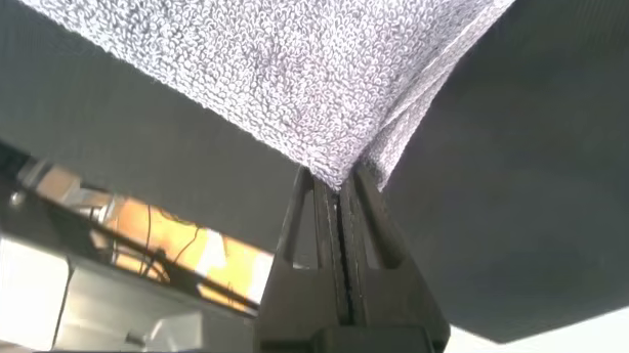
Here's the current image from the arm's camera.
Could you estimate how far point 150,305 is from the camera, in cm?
28.7 centimetres
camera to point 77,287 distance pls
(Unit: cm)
28.0 centimetres
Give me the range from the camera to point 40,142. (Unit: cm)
20.5 centimetres
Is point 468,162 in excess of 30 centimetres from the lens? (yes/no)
No
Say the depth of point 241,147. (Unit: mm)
192 millimetres
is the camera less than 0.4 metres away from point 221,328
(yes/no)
Yes
